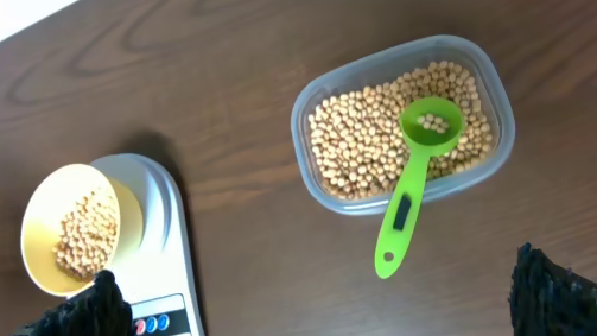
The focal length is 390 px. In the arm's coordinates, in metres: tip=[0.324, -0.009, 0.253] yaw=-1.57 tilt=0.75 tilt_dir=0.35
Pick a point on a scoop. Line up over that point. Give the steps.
Scoop: pixel (430, 143)
Where the gripper would land: (397, 280)
Gap right in the image ≈ 0.035 m
Gap up in the image ≈ 0.102 m
Image right, in the arm's axes = (cos(yaw), sin(yaw)) = (cos(-1.57), sin(-1.57)) = (0.001, -1.000)
Image up, in the arm's axes = (-sin(yaw), cos(yaw)) = (1.000, 0.001)
Move = gap right · image right + gap up · image up = 0.035 · (0.001, -1.000) + 0.102 · (1.000, 0.001) = (0.102, -0.035) m
New position = tip + move = (0.324, -0.009) + (0.102, -0.035) = (0.426, -0.044) m
Length of the move = √(0.102² + (-0.035)²) = 0.108 m
Lined up already (within 0.02 m)? 0.108 ≥ 0.02, so no
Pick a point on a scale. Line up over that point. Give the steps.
Scale: pixel (156, 276)
Where the gripper would land: (397, 280)
Gap right in the image ≈ -0.235 m
Gap up in the image ≈ 0.000 m
Image right, in the arm's axes = (cos(yaw), sin(yaw)) = (cos(-1.57), sin(-1.57)) = (0.001, -1.000)
Image up, in the arm's axes = (-sin(yaw), cos(yaw)) = (1.000, 0.001)
Move = gap right · image right + gap up · image up = -0.235 · (0.001, -1.000) + 0.000 · (1.000, 0.001) = (0.000, 0.235) m
New position = tip + move = (0.324, -0.009) + (0.000, 0.235) = (0.324, 0.226) m
Length of the move = √(0.000² + 0.235²) = 0.235 m
Lined up already (within 0.02 m)? 0.235 ≥ 0.02, so no
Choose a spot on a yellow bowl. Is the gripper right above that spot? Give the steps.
Yellow bowl: pixel (76, 178)
Where the gripper would land: (397, 280)
Gap right in the image ≈ -0.301 m
Gap up in the image ≈ 0.092 m
Image right, in the arm's axes = (cos(yaw), sin(yaw)) = (cos(-1.57), sin(-1.57)) = (0.001, -1.000)
Image up, in the arm's axes = (-sin(yaw), cos(yaw)) = (1.000, 0.001)
Move = gap right · image right + gap up · image up = -0.301 · (0.001, -1.000) + 0.092 · (1.000, 0.001) = (0.092, 0.301) m
New position = tip + move = (0.324, -0.009) + (0.092, 0.301) = (0.416, 0.292) m
Length of the move = √(0.092² + 0.301²) = 0.315 m
Lined up (within 0.02 m)? 0.315 ≥ 0.02, so no
